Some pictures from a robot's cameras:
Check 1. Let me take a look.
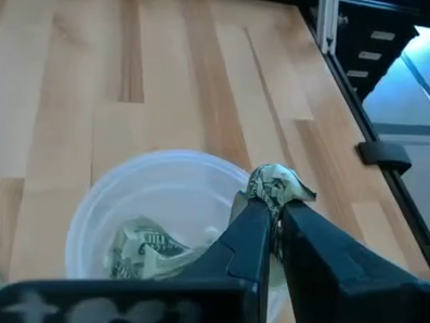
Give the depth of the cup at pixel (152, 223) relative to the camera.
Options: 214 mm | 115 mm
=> 214 mm
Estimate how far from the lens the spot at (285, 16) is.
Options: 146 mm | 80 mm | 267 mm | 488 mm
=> 488 mm
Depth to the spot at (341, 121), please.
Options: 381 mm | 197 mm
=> 381 mm
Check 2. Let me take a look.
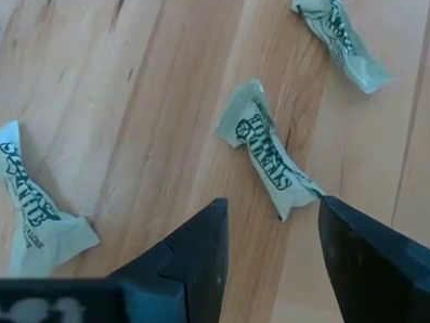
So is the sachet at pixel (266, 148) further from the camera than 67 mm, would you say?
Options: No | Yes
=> Yes
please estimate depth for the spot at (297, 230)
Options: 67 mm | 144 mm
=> 144 mm
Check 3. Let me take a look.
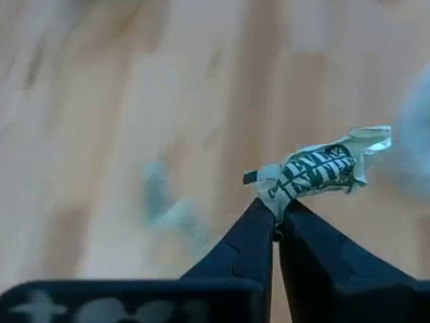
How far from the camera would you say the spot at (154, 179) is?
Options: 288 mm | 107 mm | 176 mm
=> 288 mm
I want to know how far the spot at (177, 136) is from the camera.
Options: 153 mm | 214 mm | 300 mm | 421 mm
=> 300 mm
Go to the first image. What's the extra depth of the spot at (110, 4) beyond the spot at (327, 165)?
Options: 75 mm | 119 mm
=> 75 mm
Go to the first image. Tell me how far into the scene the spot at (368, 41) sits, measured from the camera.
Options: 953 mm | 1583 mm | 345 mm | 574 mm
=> 574 mm
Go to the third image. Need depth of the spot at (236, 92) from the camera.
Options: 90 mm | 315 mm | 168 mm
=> 315 mm
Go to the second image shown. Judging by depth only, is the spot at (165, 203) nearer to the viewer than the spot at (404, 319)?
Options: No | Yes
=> No
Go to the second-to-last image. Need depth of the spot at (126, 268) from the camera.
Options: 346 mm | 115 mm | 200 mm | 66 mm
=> 66 mm
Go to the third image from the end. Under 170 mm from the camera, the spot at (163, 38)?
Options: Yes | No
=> No
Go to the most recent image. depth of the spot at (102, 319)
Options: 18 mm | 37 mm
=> 37 mm
